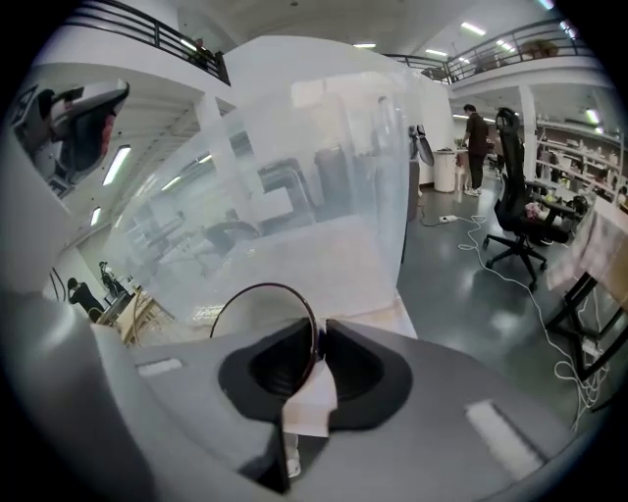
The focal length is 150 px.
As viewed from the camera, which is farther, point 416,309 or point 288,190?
point 416,309

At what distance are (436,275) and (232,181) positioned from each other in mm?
1372

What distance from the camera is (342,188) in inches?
19.42

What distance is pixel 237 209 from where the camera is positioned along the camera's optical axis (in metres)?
0.528

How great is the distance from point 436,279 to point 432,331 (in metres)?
0.453

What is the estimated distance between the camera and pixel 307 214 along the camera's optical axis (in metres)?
0.549

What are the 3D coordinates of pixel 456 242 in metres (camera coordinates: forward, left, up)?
(1.135, -1.342, 0.045)

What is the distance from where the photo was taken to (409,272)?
107.0 centimetres

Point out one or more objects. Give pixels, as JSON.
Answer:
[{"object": "clear cup", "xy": [260, 315]}]

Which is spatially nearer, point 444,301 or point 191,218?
point 191,218

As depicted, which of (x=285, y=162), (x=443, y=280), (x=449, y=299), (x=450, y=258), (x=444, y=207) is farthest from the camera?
(x=444, y=207)

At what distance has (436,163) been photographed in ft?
6.929

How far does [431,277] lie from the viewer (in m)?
0.945

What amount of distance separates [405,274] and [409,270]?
0.199 feet

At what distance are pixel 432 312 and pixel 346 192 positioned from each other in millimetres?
839

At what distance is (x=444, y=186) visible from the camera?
2.209 m

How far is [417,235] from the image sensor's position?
1.429 meters

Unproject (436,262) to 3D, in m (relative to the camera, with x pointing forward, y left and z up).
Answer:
(1.052, -0.985, -0.126)
